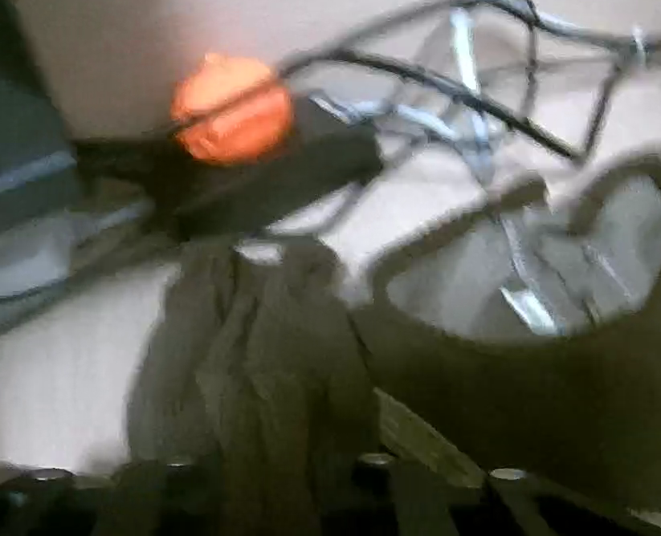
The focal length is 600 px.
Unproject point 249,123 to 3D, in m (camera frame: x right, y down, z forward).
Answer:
(-0.036, -0.065, 0.261)

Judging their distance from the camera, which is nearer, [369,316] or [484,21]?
[369,316]

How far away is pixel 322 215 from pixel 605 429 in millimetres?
163

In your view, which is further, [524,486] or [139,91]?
[139,91]

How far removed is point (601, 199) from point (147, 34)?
22.7 cm

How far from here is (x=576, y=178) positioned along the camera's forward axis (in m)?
0.271

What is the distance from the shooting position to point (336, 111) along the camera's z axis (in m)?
0.290

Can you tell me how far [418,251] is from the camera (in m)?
0.224

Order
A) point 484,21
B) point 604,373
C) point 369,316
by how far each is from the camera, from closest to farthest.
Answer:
point 604,373, point 369,316, point 484,21

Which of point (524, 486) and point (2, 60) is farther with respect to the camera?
point (2, 60)

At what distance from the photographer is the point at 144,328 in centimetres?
24.2

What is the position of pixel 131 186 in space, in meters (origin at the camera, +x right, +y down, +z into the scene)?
(-0.097, -0.041, 0.279)

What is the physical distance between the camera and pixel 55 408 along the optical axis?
0.216m

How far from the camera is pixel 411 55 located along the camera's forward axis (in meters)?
0.307

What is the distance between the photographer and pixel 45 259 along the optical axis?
0.262m

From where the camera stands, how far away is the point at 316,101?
0.299m

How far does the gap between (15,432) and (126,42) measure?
0.193 metres

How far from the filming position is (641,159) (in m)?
0.248

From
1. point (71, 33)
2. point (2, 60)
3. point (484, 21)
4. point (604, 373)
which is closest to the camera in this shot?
point (2, 60)

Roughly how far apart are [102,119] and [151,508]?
0.257 meters

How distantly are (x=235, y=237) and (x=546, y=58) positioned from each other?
0.215 metres

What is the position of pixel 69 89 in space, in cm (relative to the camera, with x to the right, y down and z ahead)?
(-13.3, -9.4, 27.7)

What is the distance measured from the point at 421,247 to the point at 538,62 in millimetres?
181
